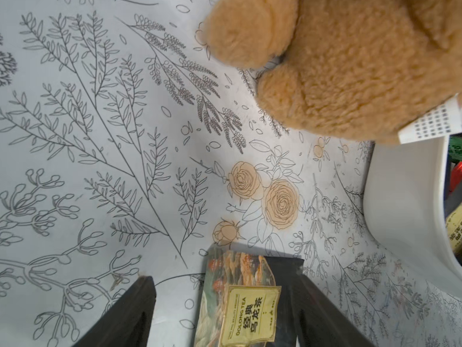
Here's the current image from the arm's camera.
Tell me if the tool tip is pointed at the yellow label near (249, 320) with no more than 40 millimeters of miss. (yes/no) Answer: no
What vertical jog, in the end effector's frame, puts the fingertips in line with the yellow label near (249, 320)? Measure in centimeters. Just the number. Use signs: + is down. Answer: 6
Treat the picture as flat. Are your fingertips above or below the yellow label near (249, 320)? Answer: above
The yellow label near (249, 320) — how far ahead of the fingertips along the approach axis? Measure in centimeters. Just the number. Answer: 2
